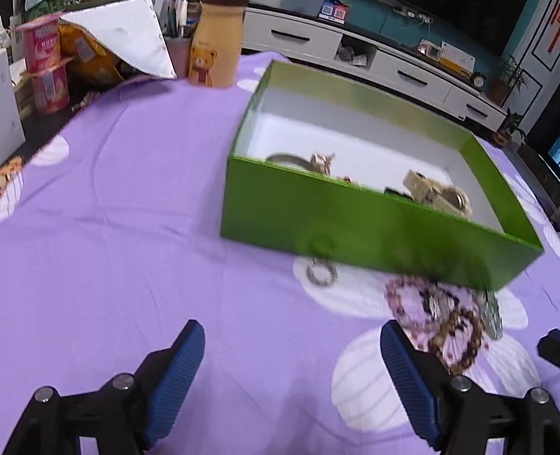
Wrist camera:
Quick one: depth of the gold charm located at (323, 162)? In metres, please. 0.287 metres
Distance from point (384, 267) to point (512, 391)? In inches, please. 6.8 inches
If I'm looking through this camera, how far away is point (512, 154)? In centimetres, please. 211.5 centimetres
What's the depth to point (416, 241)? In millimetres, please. 195 millimetres
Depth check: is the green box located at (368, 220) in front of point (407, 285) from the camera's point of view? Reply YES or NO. YES
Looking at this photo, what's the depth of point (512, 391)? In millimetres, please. 170 millimetres
